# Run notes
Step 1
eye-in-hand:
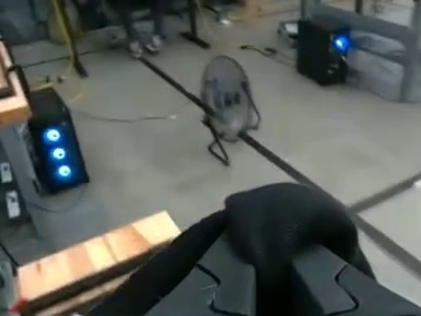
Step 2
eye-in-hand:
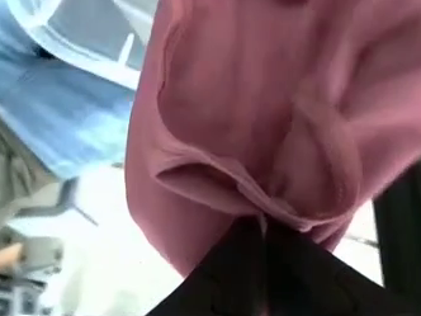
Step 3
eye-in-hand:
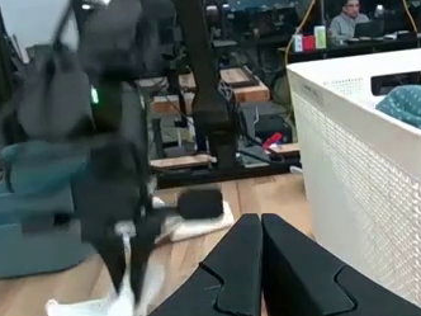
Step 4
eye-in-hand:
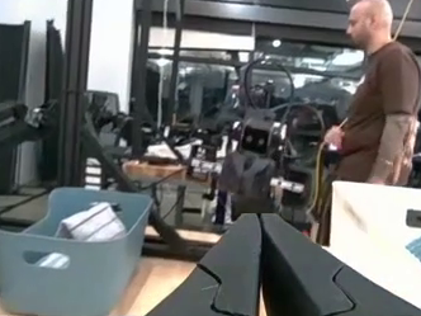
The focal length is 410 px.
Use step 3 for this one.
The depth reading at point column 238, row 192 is two feet.
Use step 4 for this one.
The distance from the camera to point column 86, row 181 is three feet.
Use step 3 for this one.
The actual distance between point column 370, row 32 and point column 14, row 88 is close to fifteen feet.
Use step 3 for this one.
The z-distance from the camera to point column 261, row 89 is six feet.
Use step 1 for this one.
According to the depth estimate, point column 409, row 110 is ten feet from the camera.
